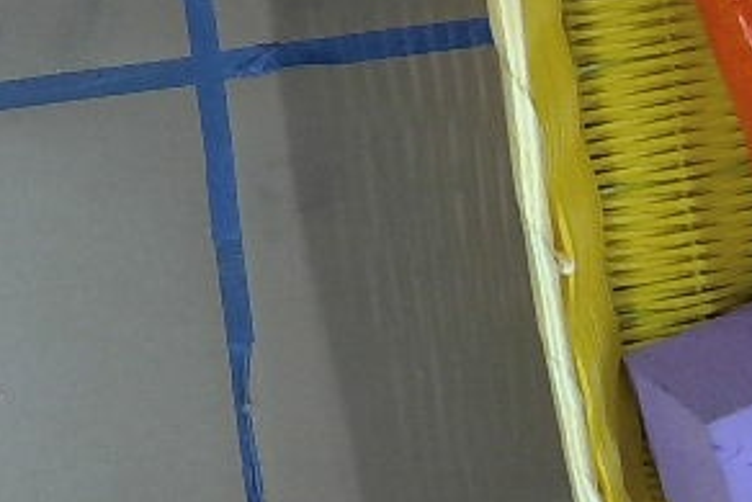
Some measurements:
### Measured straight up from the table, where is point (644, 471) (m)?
0.024 m

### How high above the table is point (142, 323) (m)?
0.000 m

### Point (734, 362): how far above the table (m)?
0.048 m

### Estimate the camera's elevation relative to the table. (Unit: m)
0.407 m

